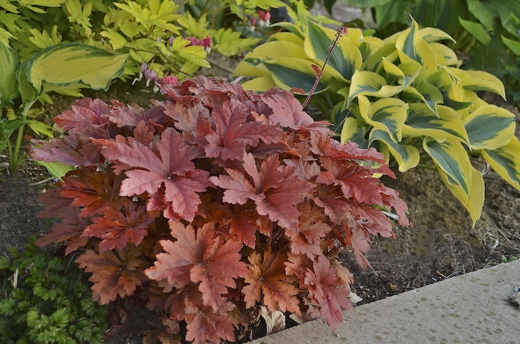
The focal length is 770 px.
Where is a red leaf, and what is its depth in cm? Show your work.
Location: (161, 172)
Endpoints: (112, 145), (200, 191)
Size in the image = √((200 - 112)² + (191 - 145)²) = 99 px
Physical size ≈ 11.0 cm
Depth = focal length · physical size / size in the image = 770 · 11.0 / 99 = 85.6 cm
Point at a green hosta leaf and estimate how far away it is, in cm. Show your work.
Location: (75, 66)
Endpoints: (28, 67), (125, 65)
Size in the image = √((125 - 28)² + (67 - 65)²) = 97 px
Physical size ≈ 14.5 cm
Depth = focal length · physical size / size in the image = 770 · 14.5 / 97 = 115.1 cm
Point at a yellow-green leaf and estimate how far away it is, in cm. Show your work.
Location: (434, 123)
Endpoints: (407, 118), (465, 130)
Size in the image = √((465 - 407)² + (130 - 118)²) = 59 px
Physical size ≈ 10.0 cm
Depth = focal length · physical size / size in the image = 770 · 10.0 / 59 = 130.5 cm
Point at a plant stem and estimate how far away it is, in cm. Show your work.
Location: (324, 64)
Endpoints: (303, 108), (343, 26)
Size in the image = √((343 - 303)² + (108 - 26)²) = 91 px
Physical size ≈ 11.1 cm
Depth = focal length · physical size / size in the image = 770 · 11.1 / 91 = 93.9 cm
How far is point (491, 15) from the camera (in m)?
1.63
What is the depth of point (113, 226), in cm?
85.8
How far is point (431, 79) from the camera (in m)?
1.33
